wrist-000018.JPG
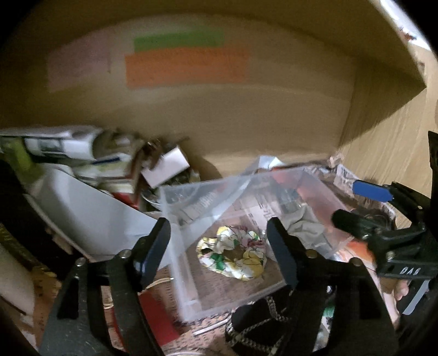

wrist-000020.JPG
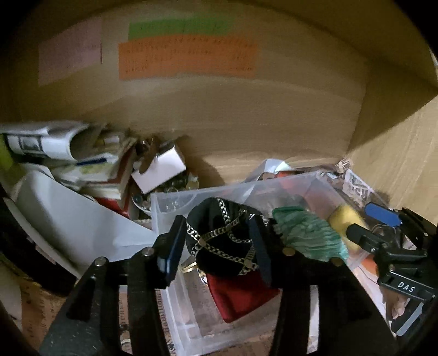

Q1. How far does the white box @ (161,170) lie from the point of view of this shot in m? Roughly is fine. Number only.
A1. 0.21

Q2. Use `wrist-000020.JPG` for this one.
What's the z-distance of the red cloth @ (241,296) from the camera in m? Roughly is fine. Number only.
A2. 0.13

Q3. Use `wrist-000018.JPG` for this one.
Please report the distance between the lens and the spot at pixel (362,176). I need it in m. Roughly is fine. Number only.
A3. 0.32

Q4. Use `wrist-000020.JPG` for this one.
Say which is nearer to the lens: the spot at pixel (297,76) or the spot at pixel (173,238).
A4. spot at pixel (173,238)

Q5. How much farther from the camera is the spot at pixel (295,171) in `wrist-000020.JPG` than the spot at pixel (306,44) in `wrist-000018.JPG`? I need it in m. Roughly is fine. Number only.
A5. 0.15

